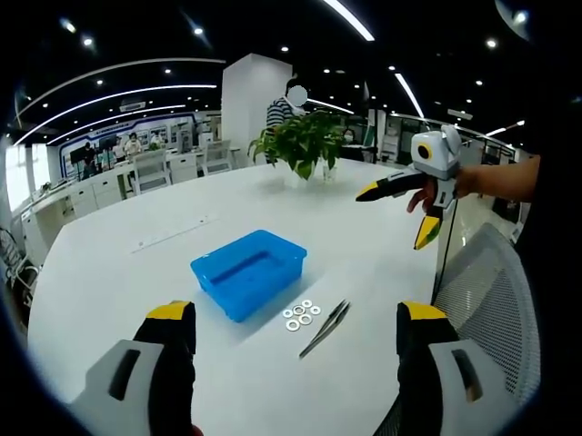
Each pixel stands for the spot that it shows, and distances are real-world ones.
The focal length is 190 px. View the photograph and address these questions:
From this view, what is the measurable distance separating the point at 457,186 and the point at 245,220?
51.7 cm

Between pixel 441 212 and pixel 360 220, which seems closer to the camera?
pixel 441 212

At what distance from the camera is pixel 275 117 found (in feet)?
4.771

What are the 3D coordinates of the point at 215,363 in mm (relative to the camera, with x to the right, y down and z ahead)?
(-100, 181, 176)

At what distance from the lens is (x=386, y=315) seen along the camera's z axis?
25.2 cm

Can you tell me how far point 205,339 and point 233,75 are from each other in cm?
402.7

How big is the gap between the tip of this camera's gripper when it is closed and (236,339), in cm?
16.7

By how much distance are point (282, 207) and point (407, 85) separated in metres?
4.943

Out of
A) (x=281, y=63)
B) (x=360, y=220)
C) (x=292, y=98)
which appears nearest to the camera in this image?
(x=360, y=220)

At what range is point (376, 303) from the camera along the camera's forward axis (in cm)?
27.6

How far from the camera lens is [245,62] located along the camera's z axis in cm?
249.9

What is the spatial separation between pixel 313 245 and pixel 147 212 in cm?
62.7

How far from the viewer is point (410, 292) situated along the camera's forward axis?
0.292 meters

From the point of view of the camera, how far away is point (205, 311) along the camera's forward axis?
0.831 feet

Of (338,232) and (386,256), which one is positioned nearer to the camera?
(386,256)

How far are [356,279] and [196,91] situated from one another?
19.090 ft

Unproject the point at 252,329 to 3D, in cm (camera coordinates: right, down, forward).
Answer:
(-6.1, 15.4, 23.5)

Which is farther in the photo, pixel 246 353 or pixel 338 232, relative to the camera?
pixel 338 232

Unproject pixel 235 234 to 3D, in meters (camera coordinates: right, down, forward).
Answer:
(-0.149, 0.038, 0.467)

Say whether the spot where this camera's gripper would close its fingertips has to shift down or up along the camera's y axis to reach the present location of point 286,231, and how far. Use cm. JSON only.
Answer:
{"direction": "up", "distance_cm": 2.9}

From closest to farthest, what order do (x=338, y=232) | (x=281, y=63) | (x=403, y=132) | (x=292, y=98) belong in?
(x=338, y=232) < (x=292, y=98) < (x=281, y=63) < (x=403, y=132)

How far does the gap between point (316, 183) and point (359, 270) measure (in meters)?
0.622

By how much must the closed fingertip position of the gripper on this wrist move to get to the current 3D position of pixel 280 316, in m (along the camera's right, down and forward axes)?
(-0.026, 0.085, 0.143)

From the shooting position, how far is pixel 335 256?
39.9 cm

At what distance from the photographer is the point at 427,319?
72 millimetres

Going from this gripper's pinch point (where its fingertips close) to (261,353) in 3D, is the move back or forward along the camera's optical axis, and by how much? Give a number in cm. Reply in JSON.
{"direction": "forward", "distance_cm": 8.4}

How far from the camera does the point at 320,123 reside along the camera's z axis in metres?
0.720
